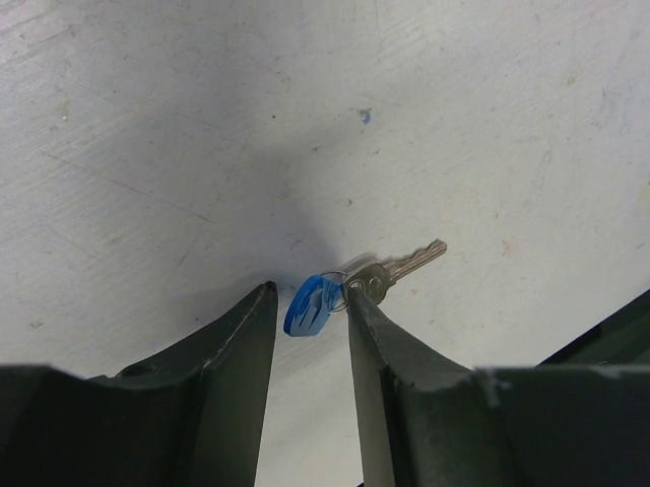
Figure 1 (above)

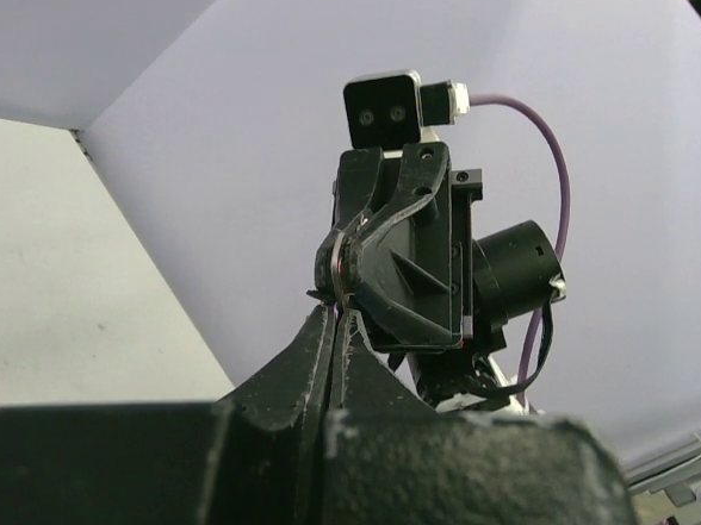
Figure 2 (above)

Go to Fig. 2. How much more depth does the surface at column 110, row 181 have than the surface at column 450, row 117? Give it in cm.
~61.8 cm.
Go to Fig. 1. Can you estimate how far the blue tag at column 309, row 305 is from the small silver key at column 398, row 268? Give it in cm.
~5.5 cm.
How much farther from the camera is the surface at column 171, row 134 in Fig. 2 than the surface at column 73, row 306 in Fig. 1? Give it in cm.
74.9 cm.
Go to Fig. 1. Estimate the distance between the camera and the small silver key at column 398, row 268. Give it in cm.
~17.2 cm.
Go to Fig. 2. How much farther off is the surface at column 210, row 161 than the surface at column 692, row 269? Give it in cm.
~18.0 cm.
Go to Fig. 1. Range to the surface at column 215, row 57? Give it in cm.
~10.9 cm.
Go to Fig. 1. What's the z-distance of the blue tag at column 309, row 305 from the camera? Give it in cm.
~13.3 cm.
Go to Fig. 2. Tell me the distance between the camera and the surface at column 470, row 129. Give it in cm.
~73.9 cm.
